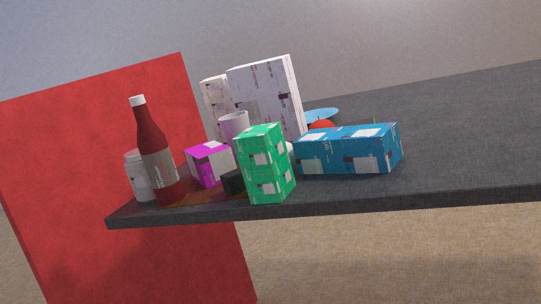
**Question:** camera-to-spot at pixel (523, 242) minus camera-to-box @ (264, 163)?
[a] 215.4 cm
[b] 120.4 cm
**Answer:** b

**Question:** camera-to-spot at pixel (238, 229) minus camera-to-spot at pixel (268, 195)?
[a] 132.6 cm
[b] 208.9 cm
**Answer:** b

**Question:** camera-to-spot at pixel (66, 234) minus camera-to-spot at pixel (146, 153)?
[a] 28.4 cm
[b] 53.2 cm
**Answer:** a

**Question:** camera-to-spot at pixel (299, 97) minus camera-to-spot at pixel (241, 145)?
[a] 38.9 cm
[b] 20.2 cm
**Answer:** a

**Question:** I'd like the distance from the camera to the bottle @ (156, 155).
[a] 50.0 cm
[b] 88.9 cm
**Answer:** b

**Question:** What is the direct line distance between the bottle @ (156, 155) and the spot at pixel (523, 242)?
[a] 496.4 cm
[b] 352.7 cm
[c] 250.6 cm
[d] 178.1 cm
**Answer:** d

**Question:** Based on this photo, what's the distance between the spot at pixel (268, 195) and the box @ (264, 163)?
[a] 6.1 cm
[b] 2.2 cm
[c] 10.2 cm
[d] 3.7 cm
**Answer:** a

